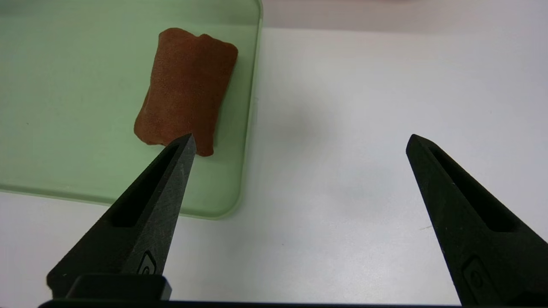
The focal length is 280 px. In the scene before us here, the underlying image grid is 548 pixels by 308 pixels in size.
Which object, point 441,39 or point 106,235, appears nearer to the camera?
point 106,235

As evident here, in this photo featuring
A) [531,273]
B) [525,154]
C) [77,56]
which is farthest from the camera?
[77,56]

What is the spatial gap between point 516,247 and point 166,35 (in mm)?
299

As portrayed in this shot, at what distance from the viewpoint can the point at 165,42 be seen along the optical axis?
269 millimetres

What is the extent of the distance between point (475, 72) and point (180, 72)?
0.993ft

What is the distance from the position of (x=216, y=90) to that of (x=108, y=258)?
9.43 inches

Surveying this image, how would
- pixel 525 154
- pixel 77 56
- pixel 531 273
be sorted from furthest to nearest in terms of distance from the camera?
1. pixel 77 56
2. pixel 525 154
3. pixel 531 273

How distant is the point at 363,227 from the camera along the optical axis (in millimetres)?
290

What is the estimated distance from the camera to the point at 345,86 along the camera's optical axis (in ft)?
1.006

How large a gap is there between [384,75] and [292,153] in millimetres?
132

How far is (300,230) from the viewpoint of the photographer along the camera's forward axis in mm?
298

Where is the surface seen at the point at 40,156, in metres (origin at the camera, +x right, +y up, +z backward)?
(-0.297, -0.001, -0.345)

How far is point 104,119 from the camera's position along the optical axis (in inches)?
13.31

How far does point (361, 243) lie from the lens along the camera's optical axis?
289mm

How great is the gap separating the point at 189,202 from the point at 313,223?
0.142m

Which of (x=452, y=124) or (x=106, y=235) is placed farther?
(x=452, y=124)

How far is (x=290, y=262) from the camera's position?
29.6 cm

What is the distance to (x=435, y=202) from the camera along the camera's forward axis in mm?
97

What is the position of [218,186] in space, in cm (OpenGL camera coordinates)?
(-6.5, -3.5, -31.3)

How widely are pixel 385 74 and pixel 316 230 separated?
185mm

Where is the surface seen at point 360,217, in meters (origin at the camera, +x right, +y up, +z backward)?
(0.089, -0.065, -0.292)

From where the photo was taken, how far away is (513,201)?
275 millimetres

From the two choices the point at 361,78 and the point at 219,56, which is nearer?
the point at 219,56
